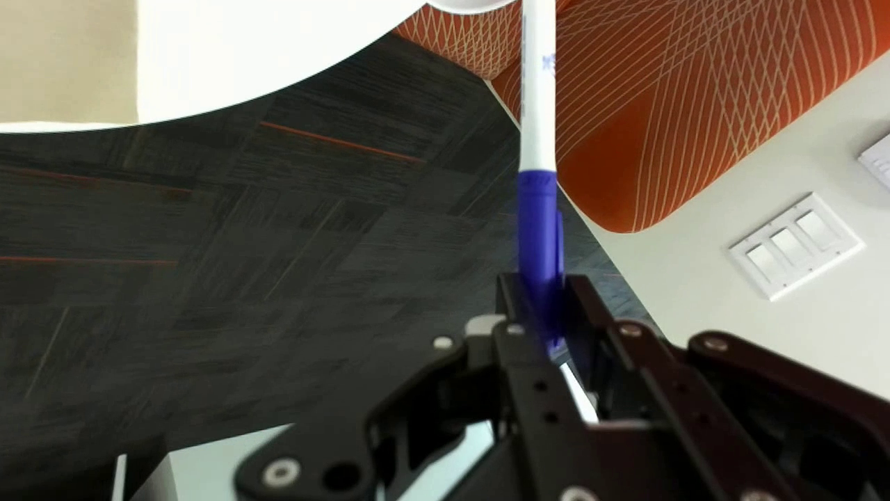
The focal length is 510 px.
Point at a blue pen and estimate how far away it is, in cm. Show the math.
Location: (539, 232)
Edges: (519, 174), (556, 173)
Span in the image = sqrt((556 - 519)^2 + (174 - 173)^2) = 37 px
True span: about 1.1 cm
Depth = focal length * true span / span in the image = 510 * 1.1 / 37 = 15.2 cm
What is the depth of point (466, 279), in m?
2.51
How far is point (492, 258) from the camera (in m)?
2.46
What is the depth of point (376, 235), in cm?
185.4
